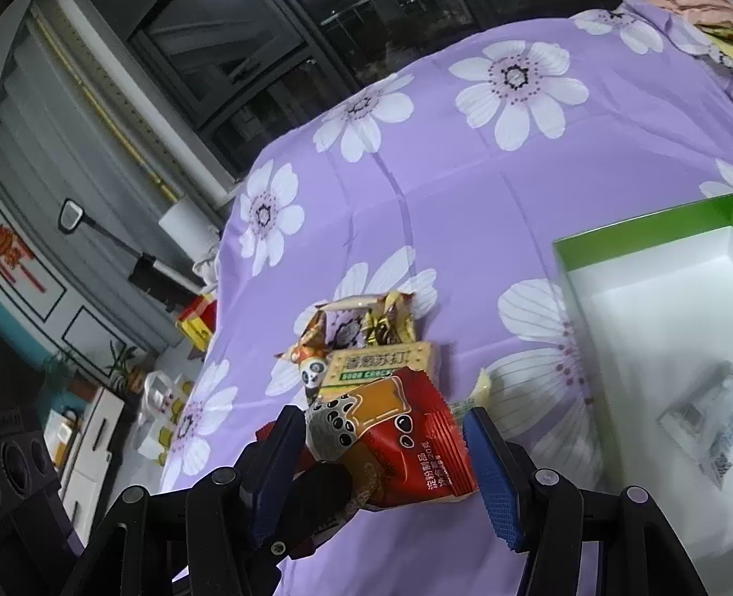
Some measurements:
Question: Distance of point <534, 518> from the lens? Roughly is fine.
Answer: Approximately 6 centimeters.

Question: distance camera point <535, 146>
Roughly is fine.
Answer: About 43 centimeters.

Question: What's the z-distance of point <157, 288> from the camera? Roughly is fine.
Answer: Estimated at 124 centimeters.

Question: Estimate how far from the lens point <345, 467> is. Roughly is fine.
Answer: Depth: 11 centimeters.

